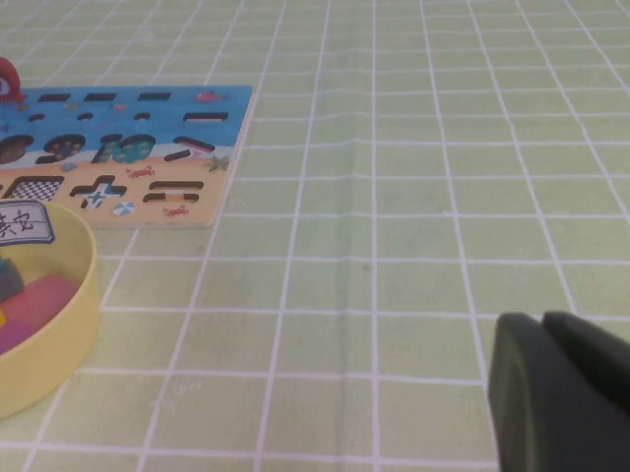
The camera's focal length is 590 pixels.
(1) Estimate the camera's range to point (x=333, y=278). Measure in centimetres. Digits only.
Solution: 31.6
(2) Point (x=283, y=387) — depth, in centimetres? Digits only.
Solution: 26.7
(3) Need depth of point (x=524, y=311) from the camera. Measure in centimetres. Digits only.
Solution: 29.0
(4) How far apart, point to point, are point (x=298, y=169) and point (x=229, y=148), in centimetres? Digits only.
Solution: 5.8
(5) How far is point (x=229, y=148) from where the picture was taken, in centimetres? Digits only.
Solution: 42.2
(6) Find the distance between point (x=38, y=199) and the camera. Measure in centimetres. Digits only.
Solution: 39.1
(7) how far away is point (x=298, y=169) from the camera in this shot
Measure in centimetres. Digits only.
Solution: 39.7
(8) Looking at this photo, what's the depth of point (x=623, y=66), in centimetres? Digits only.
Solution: 47.2
